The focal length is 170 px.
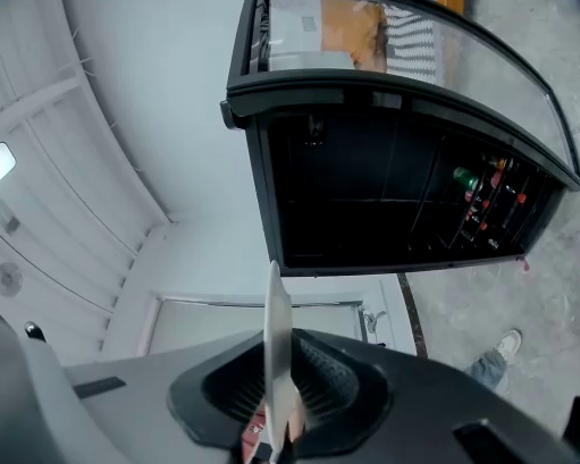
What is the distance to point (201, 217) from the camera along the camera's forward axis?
2049 millimetres

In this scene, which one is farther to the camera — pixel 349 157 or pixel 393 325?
pixel 393 325

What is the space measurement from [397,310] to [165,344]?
2.17 meters

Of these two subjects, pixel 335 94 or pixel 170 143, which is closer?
pixel 335 94

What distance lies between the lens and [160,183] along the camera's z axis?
1.66 metres

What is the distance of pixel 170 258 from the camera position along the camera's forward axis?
1676 mm

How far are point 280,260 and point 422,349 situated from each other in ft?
4.89

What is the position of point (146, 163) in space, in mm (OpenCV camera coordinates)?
(-1510, -764, 1463)

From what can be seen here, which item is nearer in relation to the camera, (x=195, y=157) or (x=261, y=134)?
(x=261, y=134)

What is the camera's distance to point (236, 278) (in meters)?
1.47

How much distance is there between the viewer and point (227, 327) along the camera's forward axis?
140.4 cm

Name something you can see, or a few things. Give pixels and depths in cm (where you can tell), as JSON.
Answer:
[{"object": "fridge", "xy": [392, 150], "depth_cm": 50.4}, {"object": "plate", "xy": [275, 332]}]

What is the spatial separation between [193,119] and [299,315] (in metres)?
1.98

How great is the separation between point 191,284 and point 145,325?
2.330 feet

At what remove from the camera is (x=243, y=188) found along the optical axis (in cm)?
177.4

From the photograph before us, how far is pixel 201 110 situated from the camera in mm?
1181

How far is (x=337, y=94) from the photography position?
0.16 m

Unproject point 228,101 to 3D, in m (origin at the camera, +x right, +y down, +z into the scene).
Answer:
(-0.064, -0.143, 0.158)
